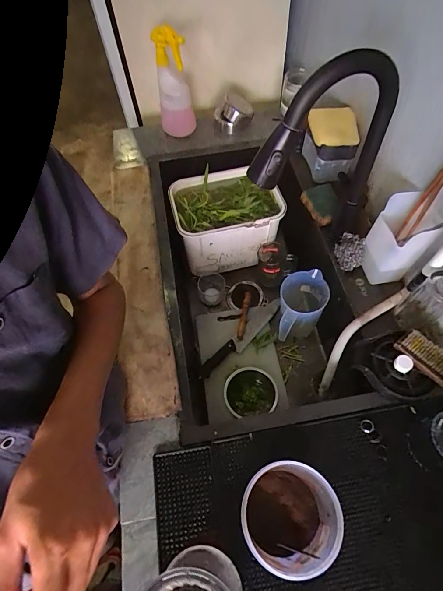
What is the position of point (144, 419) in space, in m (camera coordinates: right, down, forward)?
(-0.135, 0.217, 0.600)

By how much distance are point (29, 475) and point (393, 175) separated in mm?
765

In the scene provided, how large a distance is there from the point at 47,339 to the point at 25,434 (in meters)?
0.090

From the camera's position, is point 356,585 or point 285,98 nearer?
point 356,585

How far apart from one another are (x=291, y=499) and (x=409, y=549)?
0.606 feet

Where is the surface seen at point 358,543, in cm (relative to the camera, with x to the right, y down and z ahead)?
(20.4, 36.9, 50.9)

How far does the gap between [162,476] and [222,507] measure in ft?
0.352

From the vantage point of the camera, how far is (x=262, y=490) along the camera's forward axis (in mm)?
522

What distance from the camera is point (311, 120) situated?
2.654 feet

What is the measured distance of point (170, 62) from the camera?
829 millimetres

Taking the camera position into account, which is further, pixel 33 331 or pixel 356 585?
pixel 356 585

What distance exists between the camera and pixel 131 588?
489mm

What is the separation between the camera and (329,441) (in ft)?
1.870

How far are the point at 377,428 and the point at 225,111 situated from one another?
84.4 cm

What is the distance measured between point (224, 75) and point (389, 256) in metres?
0.756

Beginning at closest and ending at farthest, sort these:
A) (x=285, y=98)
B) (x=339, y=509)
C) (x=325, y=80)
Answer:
(x=339, y=509) < (x=325, y=80) < (x=285, y=98)

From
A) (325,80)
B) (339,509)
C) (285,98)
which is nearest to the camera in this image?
(339,509)

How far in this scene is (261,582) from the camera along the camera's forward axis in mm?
487

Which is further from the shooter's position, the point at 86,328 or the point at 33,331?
the point at 86,328

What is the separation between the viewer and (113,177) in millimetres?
894

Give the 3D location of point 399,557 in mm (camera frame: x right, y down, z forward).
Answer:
(260, 381, 498)

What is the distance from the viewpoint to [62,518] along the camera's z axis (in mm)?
265

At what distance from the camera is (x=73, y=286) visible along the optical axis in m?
0.409
